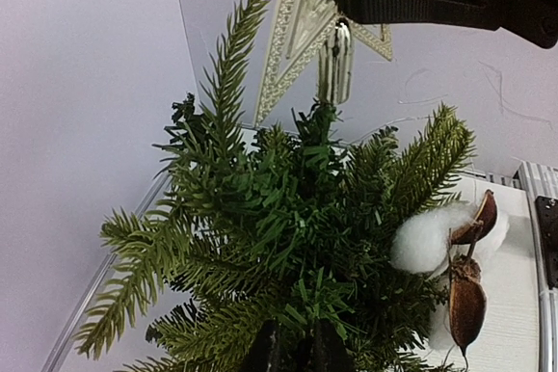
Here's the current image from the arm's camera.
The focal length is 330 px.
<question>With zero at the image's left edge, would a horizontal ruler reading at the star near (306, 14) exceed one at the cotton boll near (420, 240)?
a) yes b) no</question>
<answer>b)</answer>
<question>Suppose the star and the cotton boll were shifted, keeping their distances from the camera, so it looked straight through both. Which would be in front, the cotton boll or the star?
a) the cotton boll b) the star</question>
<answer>b)</answer>
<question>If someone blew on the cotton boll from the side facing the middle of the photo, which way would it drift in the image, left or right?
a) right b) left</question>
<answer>a)</answer>
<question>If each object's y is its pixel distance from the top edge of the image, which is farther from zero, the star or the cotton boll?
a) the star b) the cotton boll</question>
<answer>b)</answer>
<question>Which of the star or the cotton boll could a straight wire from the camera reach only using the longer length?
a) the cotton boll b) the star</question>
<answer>a)</answer>
